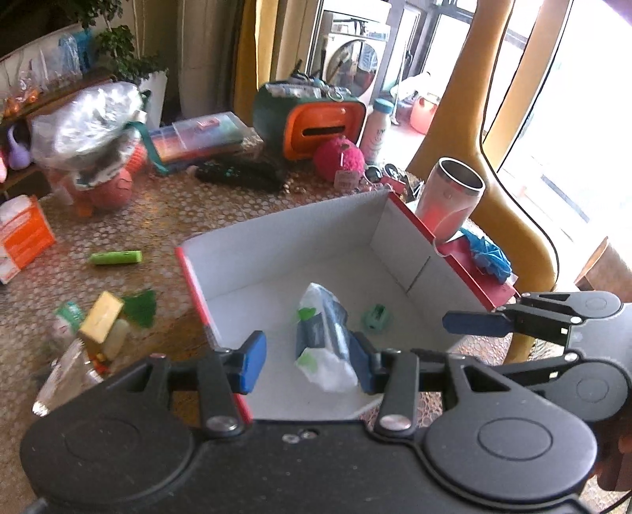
| camera depth of the green tube at (115,258) | 35.1 cm |
| viewer distance to the bench at (166,214) | 43.6 cm |
| camera range to the yellow block at (101,316) | 26.6 cm |
| sensor-to-spot at pixel (531,136) distance | 161.4 cm |
| 3D distance between the spot at pixel (413,140) and the yellow block at (101,316) | 234.8 cm |
| farther from viewpoint the spot at pixel (278,408) vs the spot at pixel (168,79) | the spot at pixel (168,79) |
| Euclidean the bench at (166,214)–the green tube at (115,258) | 12.0 cm |
| the spot at pixel (228,87) to the spot at pixel (168,79) dist | 40.7 cm |
